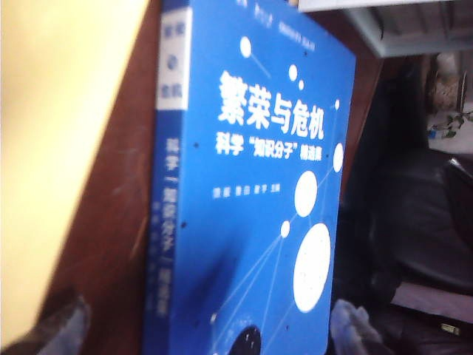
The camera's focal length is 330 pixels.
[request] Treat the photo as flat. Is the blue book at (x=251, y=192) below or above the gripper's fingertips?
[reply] Above.
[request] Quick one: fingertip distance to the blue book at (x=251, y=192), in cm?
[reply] 6.6 cm.
